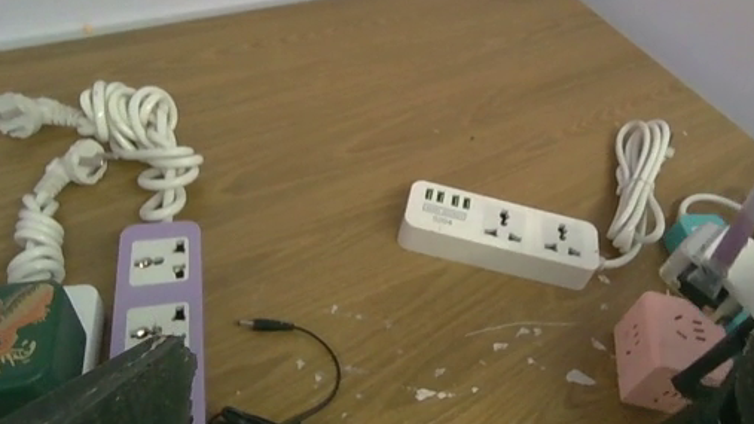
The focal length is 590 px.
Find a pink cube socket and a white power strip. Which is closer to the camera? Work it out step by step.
Pink cube socket: pixel (664, 332), depth ≈ 39.4 cm
White power strip: pixel (449, 223), depth ≈ 45.1 cm
Depths: 39.4 < 45.1
Closer: pink cube socket
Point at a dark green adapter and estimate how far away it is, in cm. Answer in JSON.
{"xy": [33, 325], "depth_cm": 27.0}
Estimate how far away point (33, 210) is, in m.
0.384
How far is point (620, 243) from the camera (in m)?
0.498
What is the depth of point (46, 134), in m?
0.451
